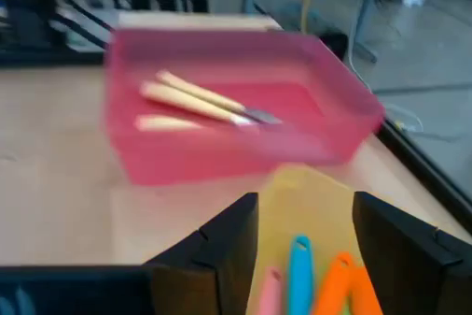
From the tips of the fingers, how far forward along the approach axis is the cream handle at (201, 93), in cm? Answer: 24.5 cm
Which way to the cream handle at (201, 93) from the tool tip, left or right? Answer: left
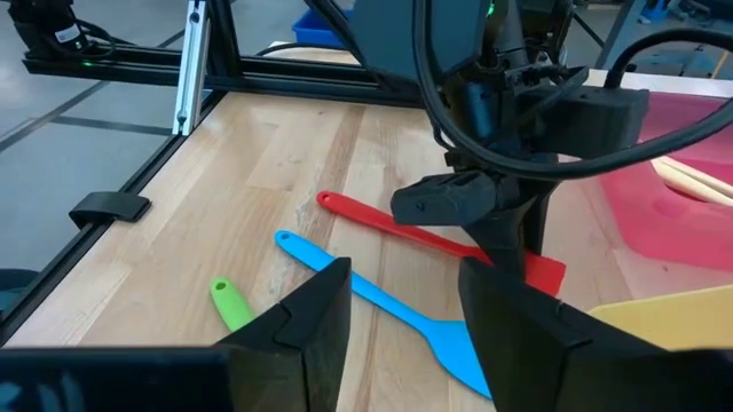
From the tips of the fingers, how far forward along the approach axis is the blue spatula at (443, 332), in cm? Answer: 10.6 cm
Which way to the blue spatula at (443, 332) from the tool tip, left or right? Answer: right
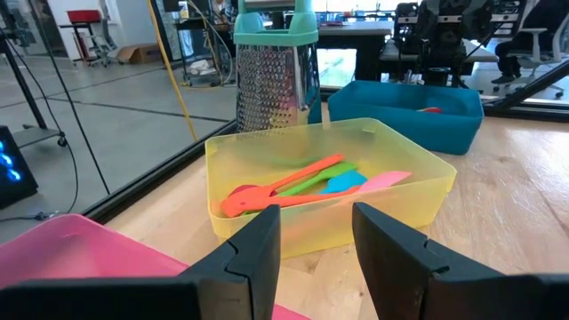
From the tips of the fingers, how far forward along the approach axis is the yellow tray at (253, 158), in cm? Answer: 29.4 cm
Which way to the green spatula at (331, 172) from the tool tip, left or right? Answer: right
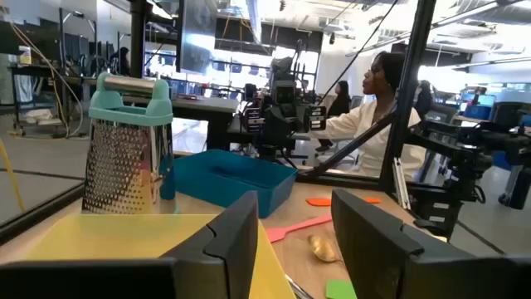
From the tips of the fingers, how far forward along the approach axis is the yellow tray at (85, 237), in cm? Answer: 19.1 cm
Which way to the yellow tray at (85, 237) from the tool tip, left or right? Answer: left
